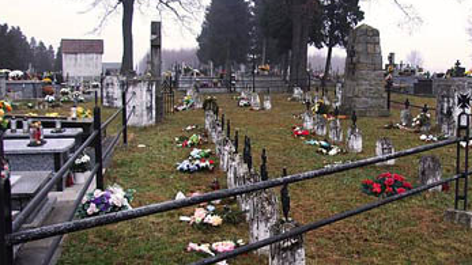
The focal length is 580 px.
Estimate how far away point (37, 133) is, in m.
8.883
